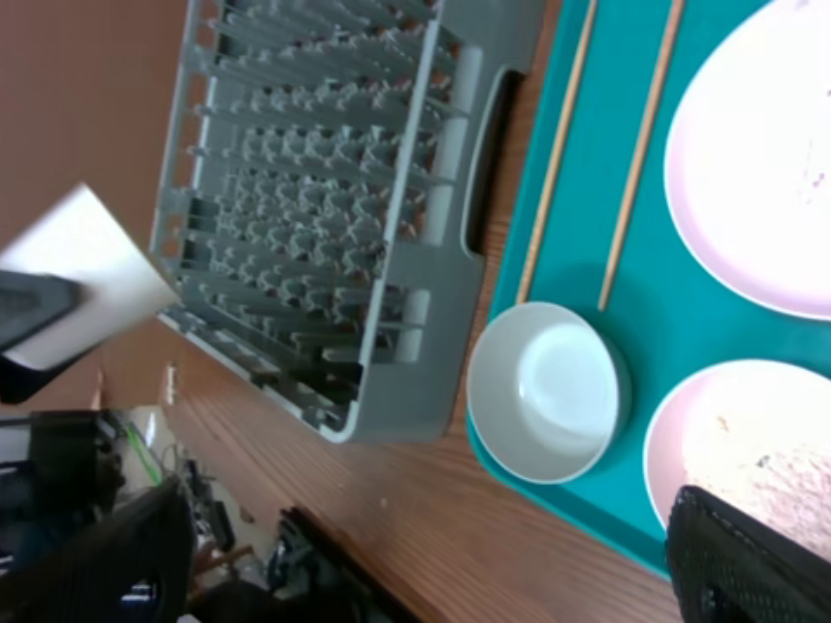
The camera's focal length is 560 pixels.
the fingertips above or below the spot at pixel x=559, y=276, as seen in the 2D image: Below.
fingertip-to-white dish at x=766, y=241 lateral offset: Right by 195mm.
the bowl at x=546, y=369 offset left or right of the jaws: Right by 87mm.
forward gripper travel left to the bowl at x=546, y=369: 294mm.
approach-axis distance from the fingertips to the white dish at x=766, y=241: 241mm.
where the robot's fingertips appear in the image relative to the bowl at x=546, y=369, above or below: Below.
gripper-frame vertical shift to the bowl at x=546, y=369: Down by 145mm.
